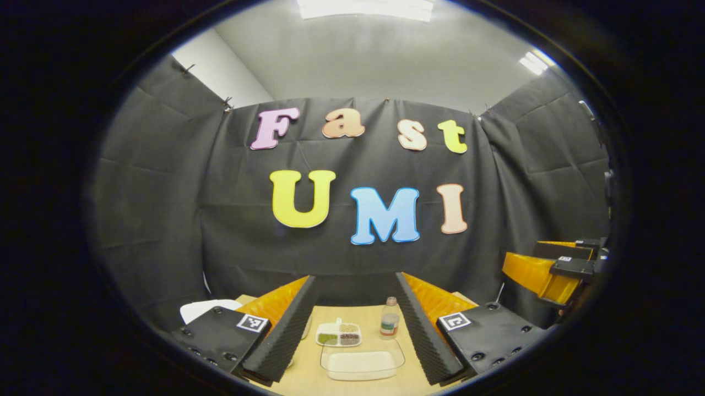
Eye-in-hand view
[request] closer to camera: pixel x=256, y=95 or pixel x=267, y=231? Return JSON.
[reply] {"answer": "pixel x=267, y=231"}
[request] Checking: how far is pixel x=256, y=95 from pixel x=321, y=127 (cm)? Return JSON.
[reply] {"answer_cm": 173.8}
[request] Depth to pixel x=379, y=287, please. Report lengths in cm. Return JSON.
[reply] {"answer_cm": 84.2}
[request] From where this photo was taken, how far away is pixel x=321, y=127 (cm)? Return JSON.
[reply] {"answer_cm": 95.0}
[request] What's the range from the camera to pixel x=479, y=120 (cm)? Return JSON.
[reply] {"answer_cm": 81.6}
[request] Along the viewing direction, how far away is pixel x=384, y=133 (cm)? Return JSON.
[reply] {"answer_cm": 94.2}
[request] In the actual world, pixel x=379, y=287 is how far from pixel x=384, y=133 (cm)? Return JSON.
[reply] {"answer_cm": 99.1}
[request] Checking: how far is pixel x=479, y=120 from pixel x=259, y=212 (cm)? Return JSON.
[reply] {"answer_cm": 150.2}
